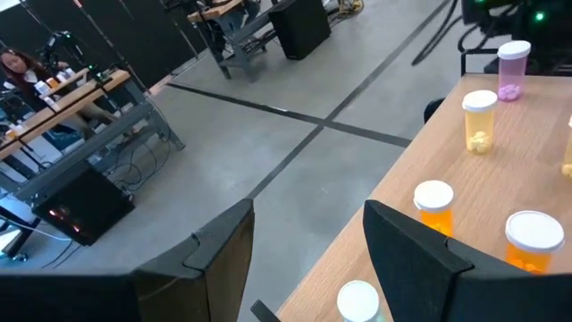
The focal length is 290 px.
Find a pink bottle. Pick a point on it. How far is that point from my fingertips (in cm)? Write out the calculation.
Where the fingertips would meet: pixel (314, 213), depth ≈ 11.0 cm
Pink bottle: pixel (515, 49), depth ≈ 29.5 cm
Forward = object depth - fingertip depth = 29.5 - 11.0 = 18.5 cm
Right of the fingertips ≈ 22.4 cm
Down from the fingertips ≈ -13.6 cm
Straight-line distance = sqrt(forward^2 + right^2 + down^2) = sqrt(18.5^2 + 22.4^2 + (-13.6)^2) = 32.1 cm
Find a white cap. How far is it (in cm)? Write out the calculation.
Position in the image: (533, 231)
Edges: (534, 211), (534, 252)
Size in the image = 252 - 211 = 41 px
True size ≈ 2.5 cm
Depth = focal length * true size / size in the image = 290 * 2.5 / 41 = 17.7 cm
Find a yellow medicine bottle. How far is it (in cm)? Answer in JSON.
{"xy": [479, 101], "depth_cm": 26.1}
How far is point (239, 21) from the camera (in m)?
3.243
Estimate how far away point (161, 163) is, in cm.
273.5
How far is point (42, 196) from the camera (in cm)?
208.9
